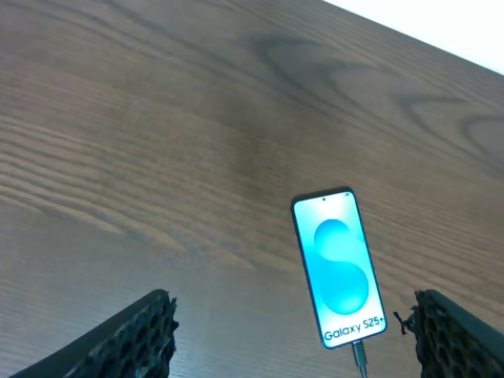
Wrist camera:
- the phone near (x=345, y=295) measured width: 3 in.
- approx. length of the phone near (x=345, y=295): 6 in.
